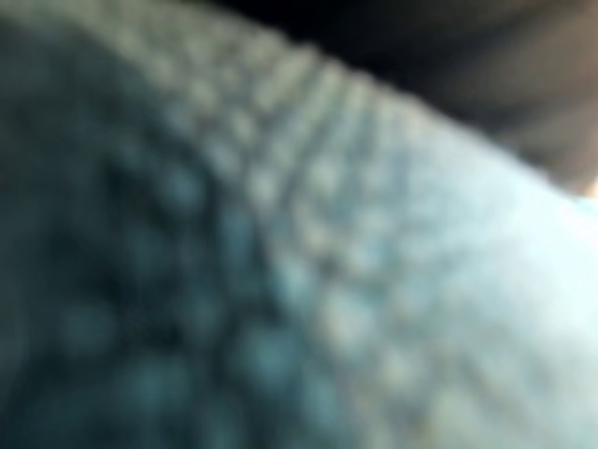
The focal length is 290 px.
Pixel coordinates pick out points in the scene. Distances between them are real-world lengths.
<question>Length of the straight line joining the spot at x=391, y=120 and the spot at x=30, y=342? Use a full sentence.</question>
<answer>The actual distance between the spot at x=391, y=120 and the spot at x=30, y=342 is close to 9.5 centimeters.</answer>
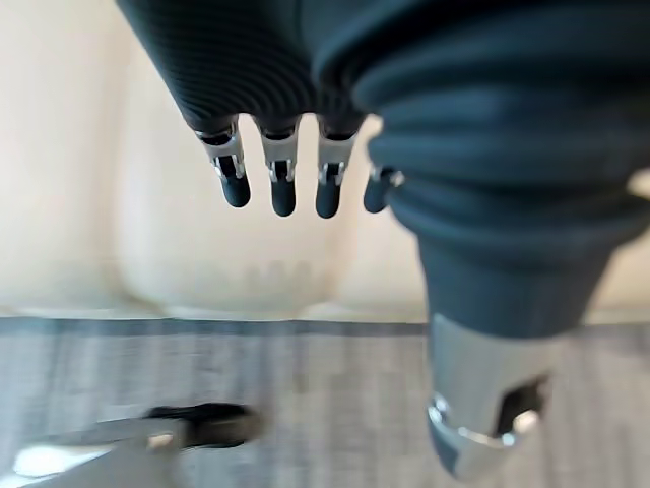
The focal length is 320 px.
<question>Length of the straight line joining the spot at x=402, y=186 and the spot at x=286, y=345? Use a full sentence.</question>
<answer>The actual distance between the spot at x=402, y=186 and the spot at x=286, y=345 is close to 58.3 centimeters.</answer>
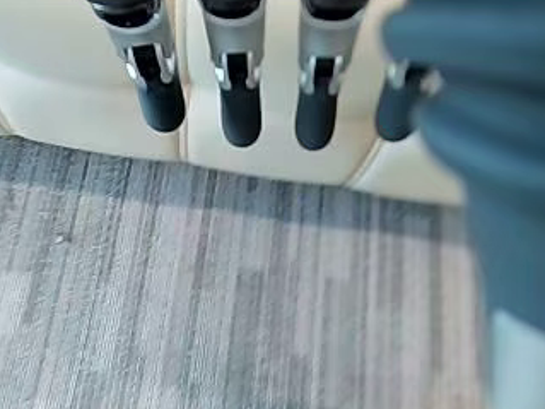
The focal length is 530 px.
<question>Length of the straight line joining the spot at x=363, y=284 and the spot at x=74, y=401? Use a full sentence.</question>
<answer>The actual distance between the spot at x=363, y=284 and the spot at x=74, y=401 is close to 33.8 centimeters.</answer>
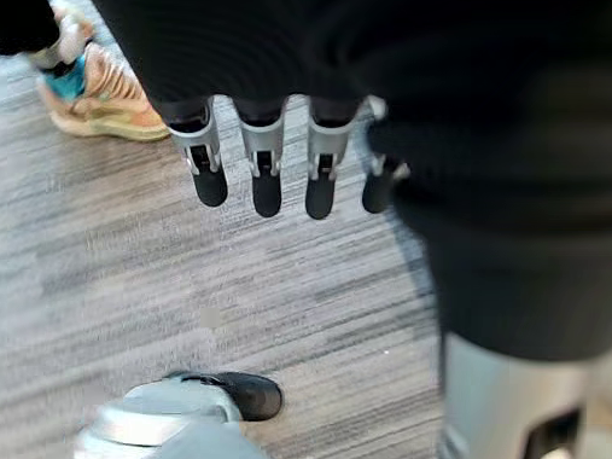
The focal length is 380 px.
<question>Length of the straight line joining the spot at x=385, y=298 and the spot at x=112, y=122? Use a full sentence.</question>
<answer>The actual distance between the spot at x=385, y=298 and the spot at x=112, y=122 is close to 51.4 centimeters.</answer>
